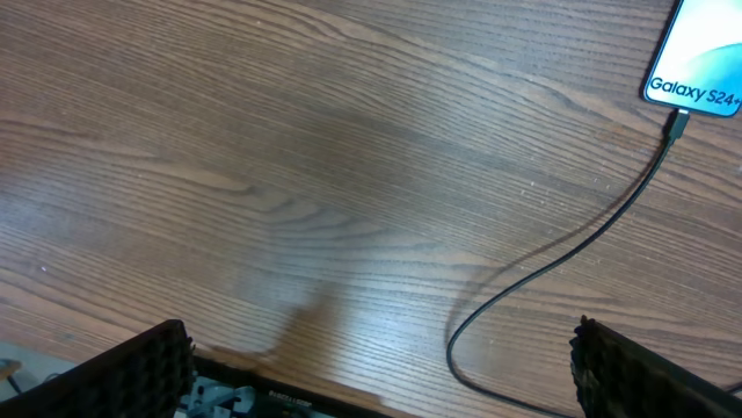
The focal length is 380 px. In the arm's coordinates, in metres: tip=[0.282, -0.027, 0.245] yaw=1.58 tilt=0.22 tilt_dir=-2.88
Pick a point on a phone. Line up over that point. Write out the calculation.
Phone: at (693, 80)
Going straight down, the gripper lands at: (387, 180)
Offset right in the image ≈ 0.241 m
Offset up in the image ≈ 0.087 m
Image right, in the arm's axes = (cos(yaw), sin(yaw)) = (cos(1.58), sin(1.58)) = (-0.009, 1.000)
Image up, in the arm's axes = (-sin(yaw), cos(yaw)) = (-1.000, -0.009)
Move = offset right × image right + offset up × image up = 0.241 × (-0.009, 1.000) + 0.087 × (-1.000, -0.009) = (-0.089, 0.240) m
Goal = tip + move = (0.282, -0.027) + (-0.089, 0.240) = (0.193, 0.213) m
Length of the move = √((-0.089)² + 0.240²) = 0.256 m
Already lined up (within 0.02 m)? 0.256 ≥ 0.02, so no
